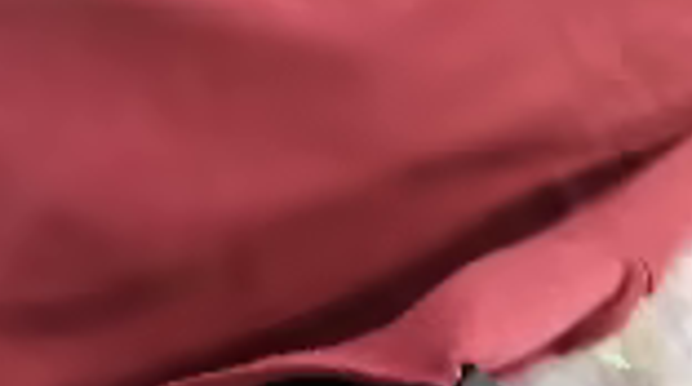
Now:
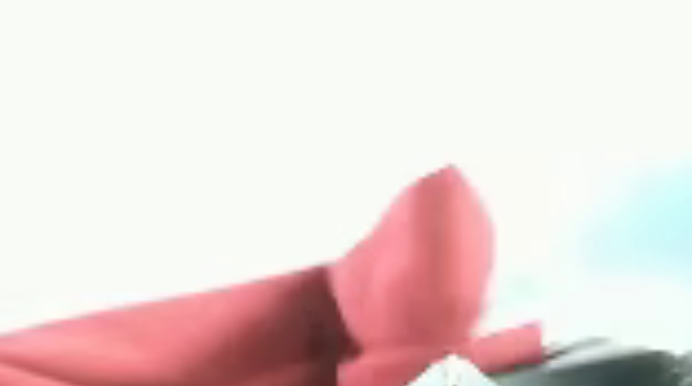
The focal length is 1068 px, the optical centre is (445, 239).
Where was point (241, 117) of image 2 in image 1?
out of view
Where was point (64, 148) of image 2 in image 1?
out of view
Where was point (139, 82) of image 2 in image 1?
out of view
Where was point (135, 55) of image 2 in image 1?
out of view
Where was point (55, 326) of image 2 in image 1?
out of view
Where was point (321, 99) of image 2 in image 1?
out of view
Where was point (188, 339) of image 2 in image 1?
out of view
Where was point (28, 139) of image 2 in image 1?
out of view
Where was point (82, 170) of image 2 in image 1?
out of view
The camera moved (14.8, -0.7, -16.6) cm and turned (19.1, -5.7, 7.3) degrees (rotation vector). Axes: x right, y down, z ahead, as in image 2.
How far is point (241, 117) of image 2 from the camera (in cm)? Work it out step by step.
In image 1: out of view, so can't triangulate
Estimated depth ≈ 66.3 cm
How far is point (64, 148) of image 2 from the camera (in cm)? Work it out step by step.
In image 1: out of view, so can't triangulate
Estimated depth ≈ 57.6 cm
